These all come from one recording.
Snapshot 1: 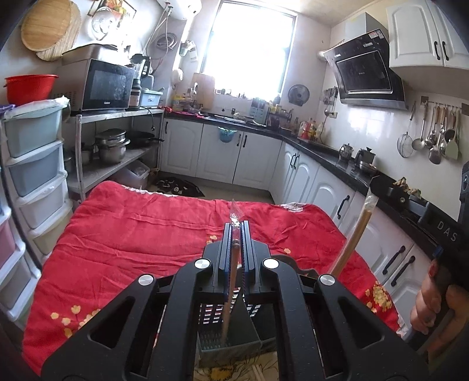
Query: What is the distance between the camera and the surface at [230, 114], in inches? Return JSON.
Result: {"answer_in": 85.7}
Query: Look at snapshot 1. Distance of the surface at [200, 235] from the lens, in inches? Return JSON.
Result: {"answer_in": 16.1}
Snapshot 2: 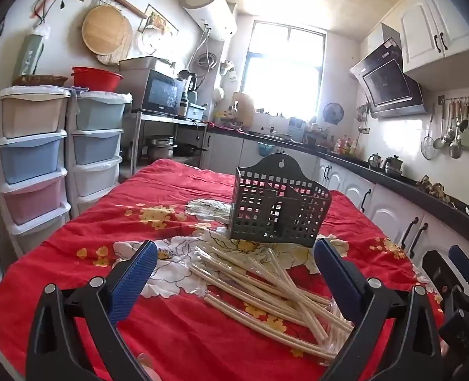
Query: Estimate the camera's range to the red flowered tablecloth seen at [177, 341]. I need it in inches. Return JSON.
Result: {"answer_in": 5.2}
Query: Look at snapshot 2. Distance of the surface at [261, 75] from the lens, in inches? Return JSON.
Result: {"answer_in": 93.5}
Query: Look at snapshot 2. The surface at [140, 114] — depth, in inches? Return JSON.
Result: {"answer_in": 35.5}
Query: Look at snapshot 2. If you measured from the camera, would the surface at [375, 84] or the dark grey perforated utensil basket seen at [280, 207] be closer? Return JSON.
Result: {"answer": "dark grey perforated utensil basket seen at [280, 207]"}
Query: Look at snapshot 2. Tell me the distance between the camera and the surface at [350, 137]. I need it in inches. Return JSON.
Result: {"answer_in": 85.6}
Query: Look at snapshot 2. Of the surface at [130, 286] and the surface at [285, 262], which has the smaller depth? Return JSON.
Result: {"answer": "surface at [130, 286]"}
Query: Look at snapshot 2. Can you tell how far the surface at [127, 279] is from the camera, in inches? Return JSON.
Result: {"answer_in": 2.7}
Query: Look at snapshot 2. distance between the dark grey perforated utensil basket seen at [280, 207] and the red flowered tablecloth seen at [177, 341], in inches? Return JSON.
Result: {"answer_in": 10.4}
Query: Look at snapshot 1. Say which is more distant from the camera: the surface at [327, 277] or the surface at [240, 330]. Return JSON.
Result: {"answer": "surface at [240, 330]"}
